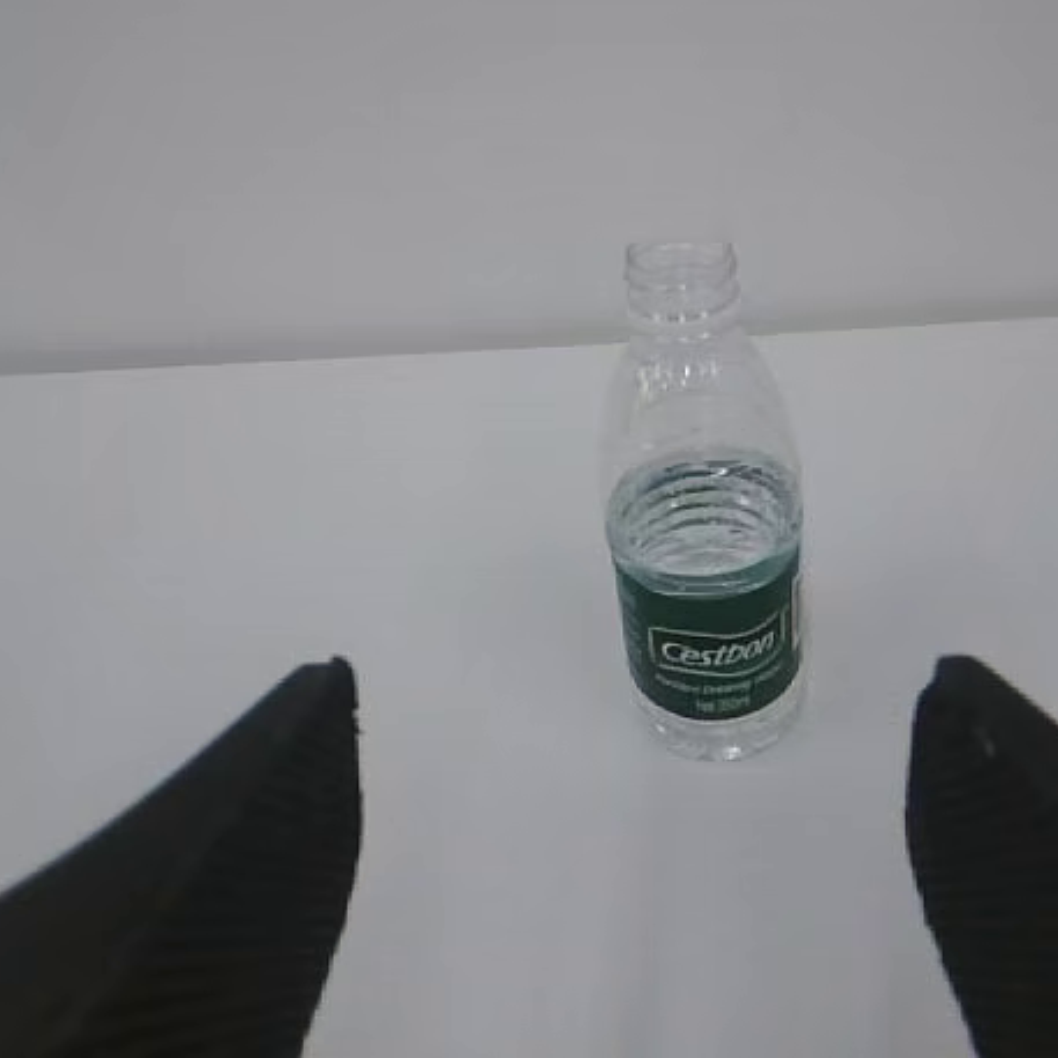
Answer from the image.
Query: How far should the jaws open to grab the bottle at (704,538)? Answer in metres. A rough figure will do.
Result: 0.06
